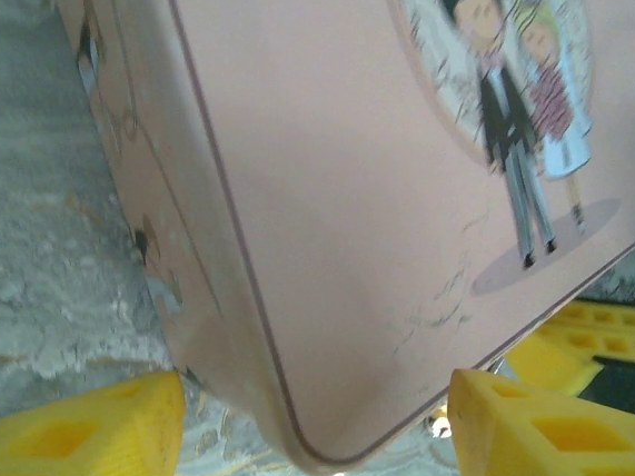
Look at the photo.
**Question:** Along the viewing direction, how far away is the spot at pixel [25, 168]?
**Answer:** Close to 13.4 cm.

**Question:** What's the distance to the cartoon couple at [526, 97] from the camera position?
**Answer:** Depth: 14.4 cm.

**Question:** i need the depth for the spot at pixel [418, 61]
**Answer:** Maybe 11.4 cm.

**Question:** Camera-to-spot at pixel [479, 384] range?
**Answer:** Roughly 8.2 cm from the viewpoint.

